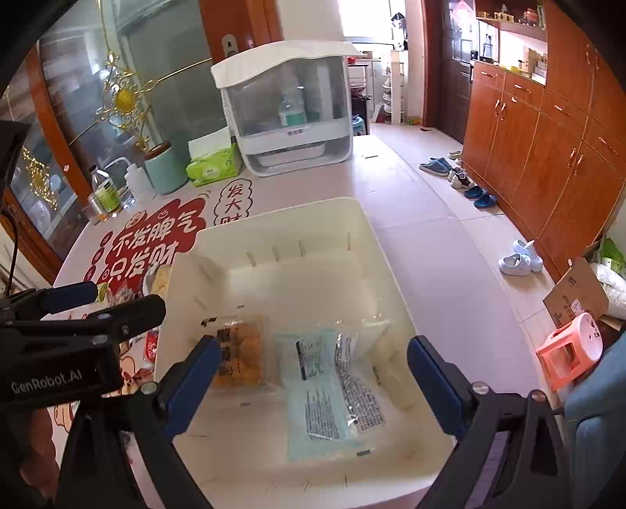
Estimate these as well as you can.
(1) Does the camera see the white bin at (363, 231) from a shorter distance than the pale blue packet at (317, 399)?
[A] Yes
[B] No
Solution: [B]
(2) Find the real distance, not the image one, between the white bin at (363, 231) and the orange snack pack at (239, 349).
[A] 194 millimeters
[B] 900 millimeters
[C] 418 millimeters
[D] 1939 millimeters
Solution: [A]
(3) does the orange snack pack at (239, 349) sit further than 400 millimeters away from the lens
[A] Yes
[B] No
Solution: [B]
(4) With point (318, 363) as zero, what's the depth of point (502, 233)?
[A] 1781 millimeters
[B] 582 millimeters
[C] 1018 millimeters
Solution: [C]
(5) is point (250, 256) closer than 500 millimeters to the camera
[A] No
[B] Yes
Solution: [B]
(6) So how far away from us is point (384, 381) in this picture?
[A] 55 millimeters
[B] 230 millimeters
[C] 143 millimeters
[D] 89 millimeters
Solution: [B]
